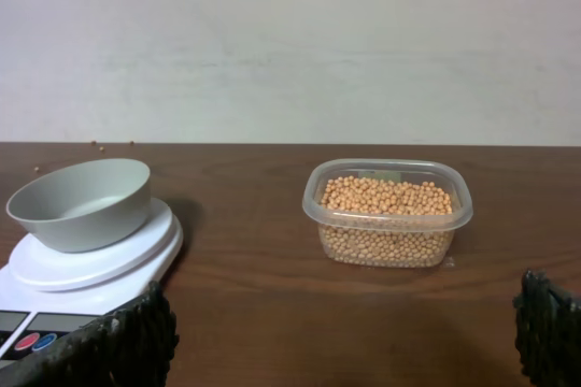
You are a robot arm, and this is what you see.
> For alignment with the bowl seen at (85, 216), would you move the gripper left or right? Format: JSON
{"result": "left"}
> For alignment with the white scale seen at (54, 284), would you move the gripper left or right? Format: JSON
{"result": "left"}
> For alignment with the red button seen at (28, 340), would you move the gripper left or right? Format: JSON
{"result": "left"}
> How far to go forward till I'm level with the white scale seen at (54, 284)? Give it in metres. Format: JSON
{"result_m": 0.16}
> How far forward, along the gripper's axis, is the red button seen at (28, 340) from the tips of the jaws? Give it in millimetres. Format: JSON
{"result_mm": 122}
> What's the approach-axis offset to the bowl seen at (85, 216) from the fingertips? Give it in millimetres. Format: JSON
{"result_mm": 185}
